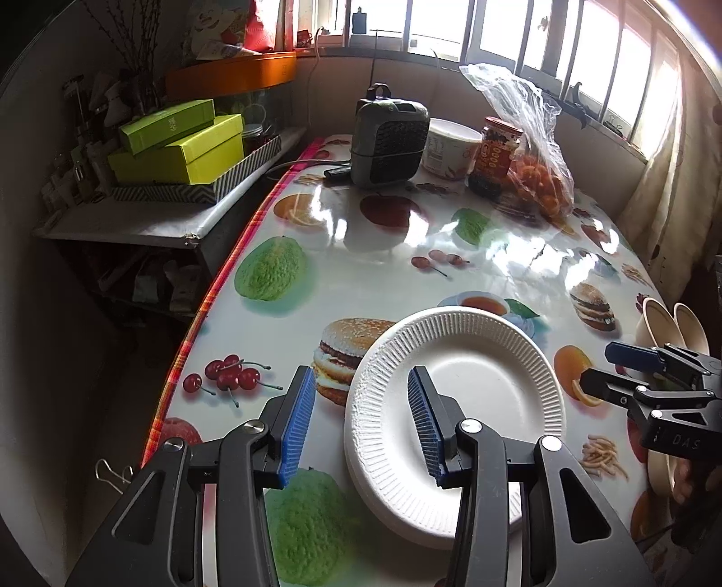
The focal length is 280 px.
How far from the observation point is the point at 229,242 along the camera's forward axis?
1.418ft

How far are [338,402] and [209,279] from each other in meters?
0.34

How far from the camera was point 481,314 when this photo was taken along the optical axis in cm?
20.8

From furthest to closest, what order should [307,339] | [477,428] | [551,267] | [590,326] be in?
[551,267], [590,326], [307,339], [477,428]

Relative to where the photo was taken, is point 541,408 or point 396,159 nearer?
point 541,408

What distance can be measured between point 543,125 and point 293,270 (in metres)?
0.54

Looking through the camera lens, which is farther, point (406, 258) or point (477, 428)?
point (406, 258)

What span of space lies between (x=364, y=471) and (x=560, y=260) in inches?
14.77

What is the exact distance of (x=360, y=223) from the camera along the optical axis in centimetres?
32.5

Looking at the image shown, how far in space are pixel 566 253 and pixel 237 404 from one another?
46.5cm

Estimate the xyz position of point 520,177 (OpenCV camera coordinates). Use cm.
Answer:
(28.9, -22.6, 40.0)

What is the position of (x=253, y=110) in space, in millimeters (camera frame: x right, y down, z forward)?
(-217, -395, 437)

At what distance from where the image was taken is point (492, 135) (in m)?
0.33

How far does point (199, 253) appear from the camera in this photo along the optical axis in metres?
0.36

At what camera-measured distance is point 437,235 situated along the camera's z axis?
0.32 meters

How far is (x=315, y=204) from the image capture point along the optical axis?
34.5 cm

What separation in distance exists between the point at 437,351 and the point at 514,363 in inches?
2.70

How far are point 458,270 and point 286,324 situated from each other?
0.19 m

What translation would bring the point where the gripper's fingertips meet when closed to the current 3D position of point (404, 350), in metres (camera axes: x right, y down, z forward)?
(0.032, -0.002, 0.060)

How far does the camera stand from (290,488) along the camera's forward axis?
0.500 feet

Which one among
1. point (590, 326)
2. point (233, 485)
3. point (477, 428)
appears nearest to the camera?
point (233, 485)

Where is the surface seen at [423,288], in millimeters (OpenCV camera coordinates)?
(63, -15, 267)

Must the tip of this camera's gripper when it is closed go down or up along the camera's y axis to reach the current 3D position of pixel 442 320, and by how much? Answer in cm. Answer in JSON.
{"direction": "up", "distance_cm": 2.2}

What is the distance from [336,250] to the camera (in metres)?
0.29

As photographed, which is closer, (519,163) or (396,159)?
(396,159)

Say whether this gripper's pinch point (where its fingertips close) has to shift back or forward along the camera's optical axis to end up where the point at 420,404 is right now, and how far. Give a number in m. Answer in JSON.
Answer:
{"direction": "back", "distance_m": 0.033}

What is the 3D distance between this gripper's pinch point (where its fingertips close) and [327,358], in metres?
0.09
